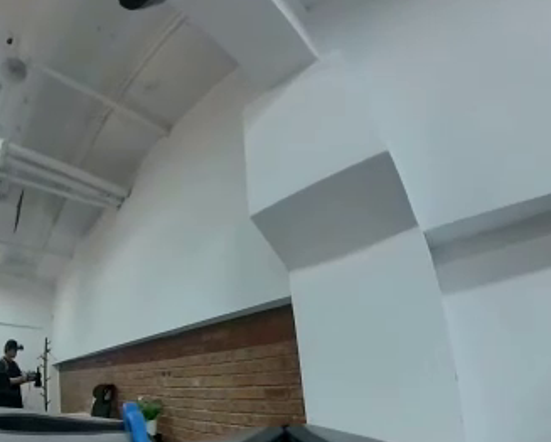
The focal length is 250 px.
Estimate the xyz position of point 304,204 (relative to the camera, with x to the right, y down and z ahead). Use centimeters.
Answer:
(7.4, -4.3, 67.1)

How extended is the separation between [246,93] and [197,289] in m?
1.156

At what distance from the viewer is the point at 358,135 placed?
618mm

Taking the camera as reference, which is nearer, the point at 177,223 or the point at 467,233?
the point at 467,233

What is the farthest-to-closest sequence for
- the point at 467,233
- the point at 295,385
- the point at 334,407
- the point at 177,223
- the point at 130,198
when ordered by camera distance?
the point at 130,198
the point at 177,223
the point at 295,385
the point at 467,233
the point at 334,407

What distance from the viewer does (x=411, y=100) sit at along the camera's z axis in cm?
77.6

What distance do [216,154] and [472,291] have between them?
1.362 meters

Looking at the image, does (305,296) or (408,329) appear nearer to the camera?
(408,329)

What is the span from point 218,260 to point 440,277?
2.851 ft

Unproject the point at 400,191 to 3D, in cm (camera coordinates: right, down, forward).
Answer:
(29.0, -8.0, 57.4)

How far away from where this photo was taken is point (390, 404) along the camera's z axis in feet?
1.455

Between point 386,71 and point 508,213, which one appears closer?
point 508,213

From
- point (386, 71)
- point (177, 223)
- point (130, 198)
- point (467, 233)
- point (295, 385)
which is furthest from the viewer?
point (130, 198)

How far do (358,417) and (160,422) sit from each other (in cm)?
139.2

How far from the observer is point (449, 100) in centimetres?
69.8

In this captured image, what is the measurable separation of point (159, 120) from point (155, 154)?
0.282 metres

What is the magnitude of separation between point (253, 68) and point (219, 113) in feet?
2.668

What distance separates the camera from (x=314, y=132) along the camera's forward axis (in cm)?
71.5

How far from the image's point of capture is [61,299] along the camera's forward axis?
11.479 feet

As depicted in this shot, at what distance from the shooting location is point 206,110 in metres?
1.814

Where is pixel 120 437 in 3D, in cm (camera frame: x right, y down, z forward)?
(-8.2, 10.1, 8.5)

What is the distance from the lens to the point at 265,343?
951 mm

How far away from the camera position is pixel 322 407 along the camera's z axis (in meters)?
0.534
